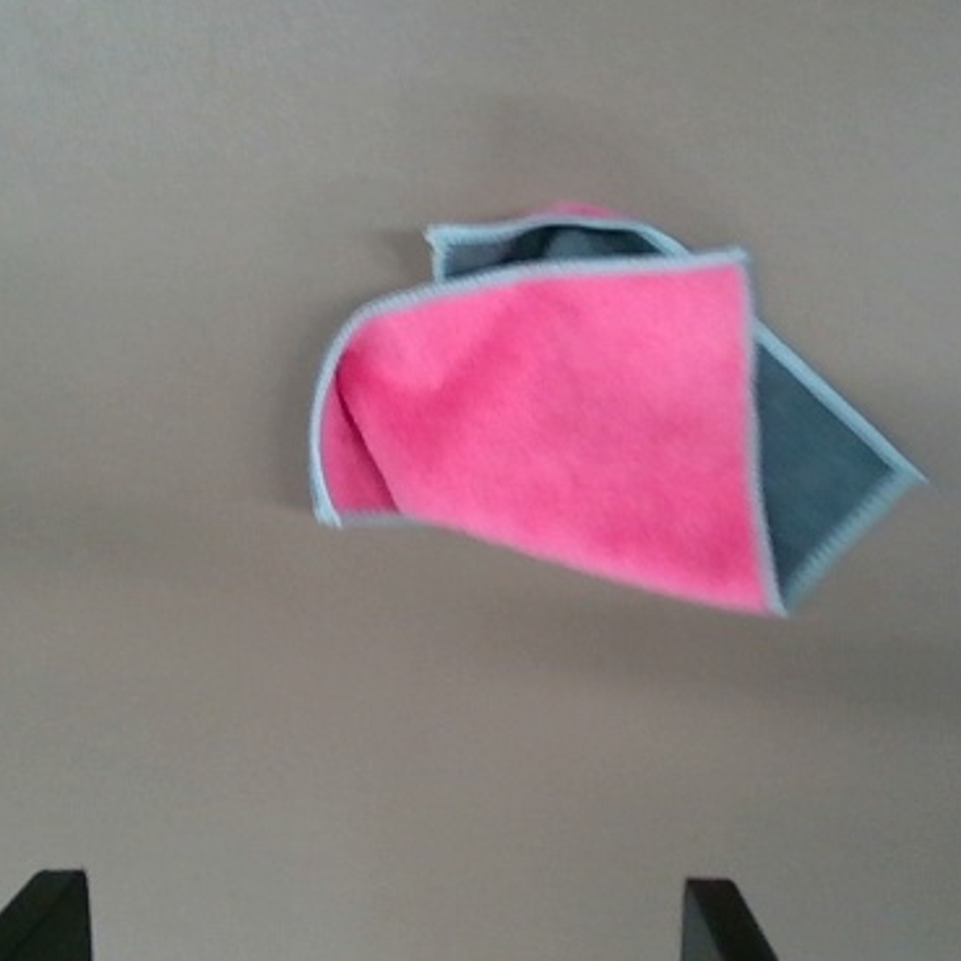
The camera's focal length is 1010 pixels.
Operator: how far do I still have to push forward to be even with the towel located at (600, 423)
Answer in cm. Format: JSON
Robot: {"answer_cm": 24}
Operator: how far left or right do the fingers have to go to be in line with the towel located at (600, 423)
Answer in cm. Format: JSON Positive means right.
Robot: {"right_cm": 7}
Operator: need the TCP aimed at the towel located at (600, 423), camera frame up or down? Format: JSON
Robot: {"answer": "up"}
